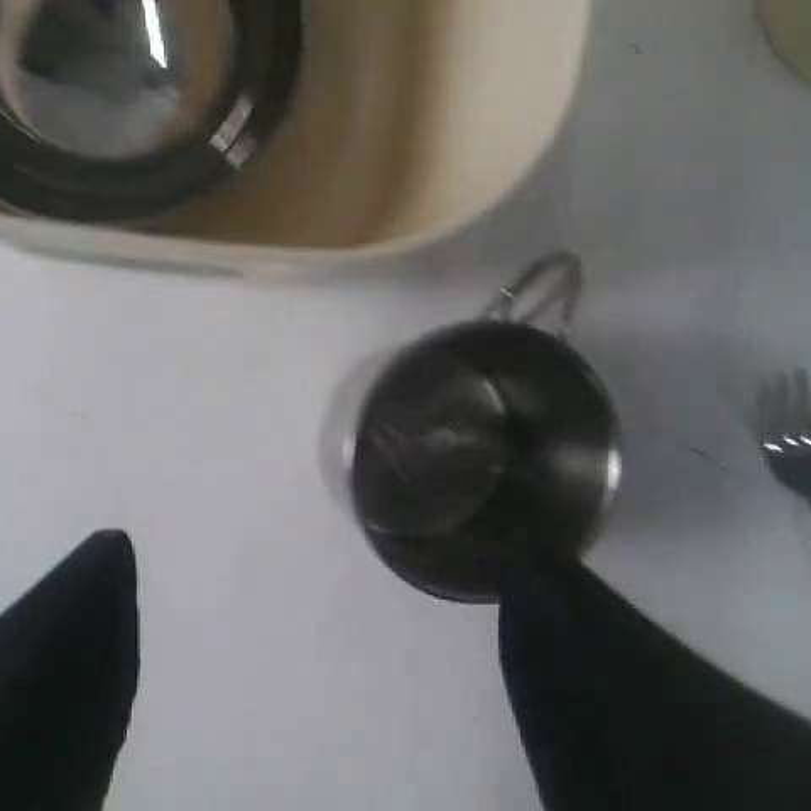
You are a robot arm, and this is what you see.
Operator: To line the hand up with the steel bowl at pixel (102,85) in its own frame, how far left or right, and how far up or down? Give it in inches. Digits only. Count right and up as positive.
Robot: (-2.9, 2.4)
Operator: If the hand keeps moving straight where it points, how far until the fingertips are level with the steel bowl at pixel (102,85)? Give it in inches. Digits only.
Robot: 8.1
